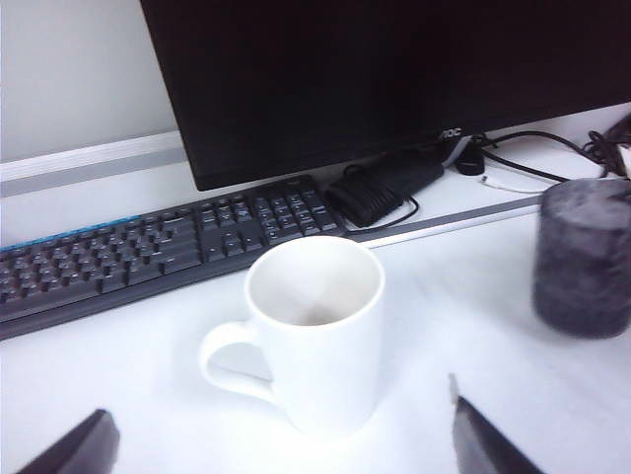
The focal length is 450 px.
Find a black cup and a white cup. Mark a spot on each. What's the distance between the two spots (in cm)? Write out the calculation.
Black cup: at (584, 247), depth ≈ 30.3 cm
White cup: at (314, 290), depth ≈ 31.5 cm
Offset in the image plane ≈ 18.5 cm
Depth offset = 31.5 − 30.3 = 1.2 cm
Straight-line distance = √(offset in the image plane² + depth offset²) = √(18.5² + 1.2²) = 18.5 cm
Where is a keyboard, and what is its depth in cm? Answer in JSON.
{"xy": [64, 276], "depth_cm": 44.7}
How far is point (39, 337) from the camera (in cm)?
41.9
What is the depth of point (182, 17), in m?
0.360
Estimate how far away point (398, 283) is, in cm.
43.8
